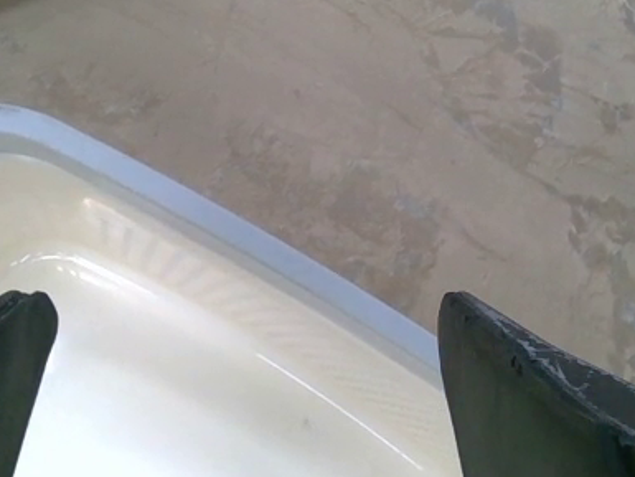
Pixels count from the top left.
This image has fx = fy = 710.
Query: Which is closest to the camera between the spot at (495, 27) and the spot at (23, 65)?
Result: The spot at (23, 65)
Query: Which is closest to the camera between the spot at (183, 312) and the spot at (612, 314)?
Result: The spot at (183, 312)
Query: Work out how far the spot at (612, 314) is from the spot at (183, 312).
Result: 27.2 centimetres
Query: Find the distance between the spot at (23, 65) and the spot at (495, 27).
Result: 29.8 centimetres
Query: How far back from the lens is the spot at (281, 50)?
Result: 42.6 centimetres
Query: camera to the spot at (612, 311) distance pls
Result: 46.6 centimetres
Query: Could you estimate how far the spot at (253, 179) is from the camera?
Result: 41.2 centimetres
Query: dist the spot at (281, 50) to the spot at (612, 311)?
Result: 26.7 centimetres
